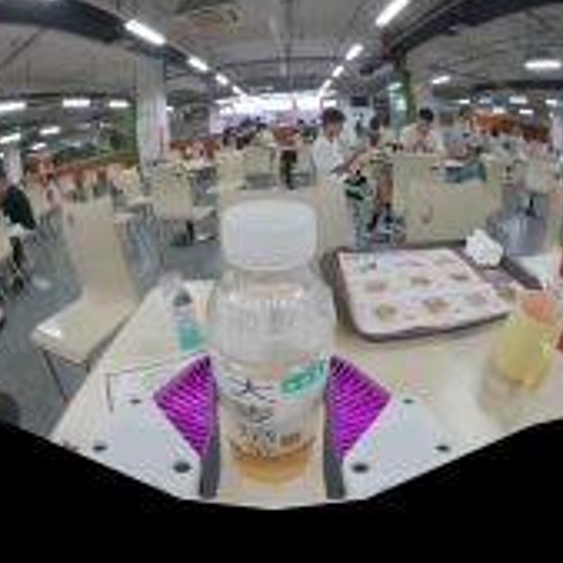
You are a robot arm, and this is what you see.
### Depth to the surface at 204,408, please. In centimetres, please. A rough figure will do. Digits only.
10

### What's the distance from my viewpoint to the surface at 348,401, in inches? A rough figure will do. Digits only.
4

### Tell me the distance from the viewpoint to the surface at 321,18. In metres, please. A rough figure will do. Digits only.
3.93

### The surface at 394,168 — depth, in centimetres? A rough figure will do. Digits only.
163

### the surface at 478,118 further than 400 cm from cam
Yes.

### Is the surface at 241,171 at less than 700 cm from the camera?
Yes.

